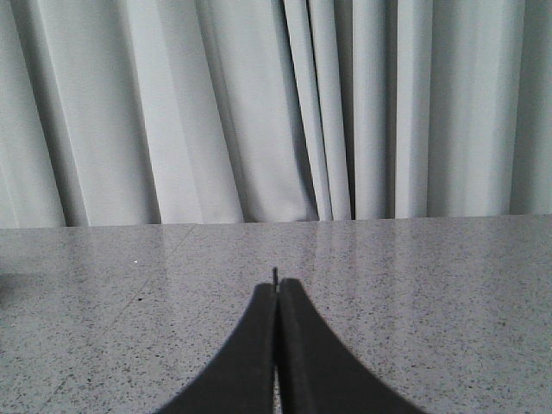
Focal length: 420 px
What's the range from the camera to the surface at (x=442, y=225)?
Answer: 57.3 centimetres
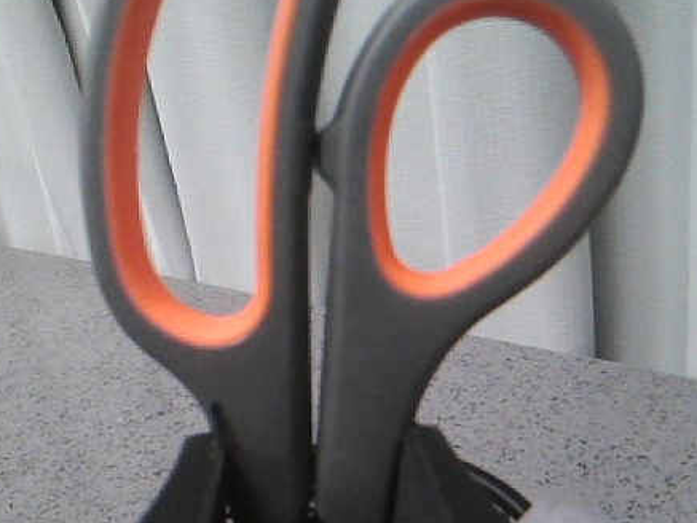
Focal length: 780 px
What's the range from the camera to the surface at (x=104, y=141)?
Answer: 11.1 centimetres
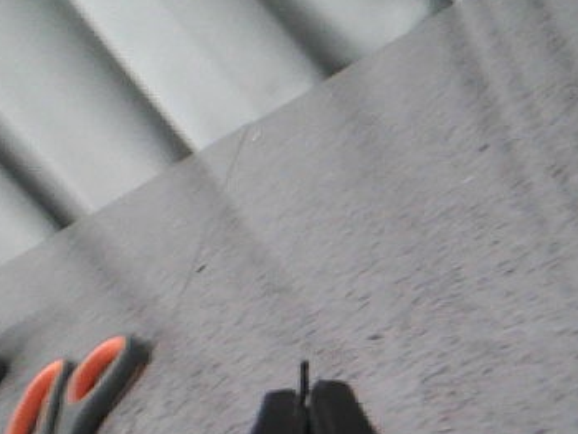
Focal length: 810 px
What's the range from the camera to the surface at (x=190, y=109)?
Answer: 67.1 centimetres
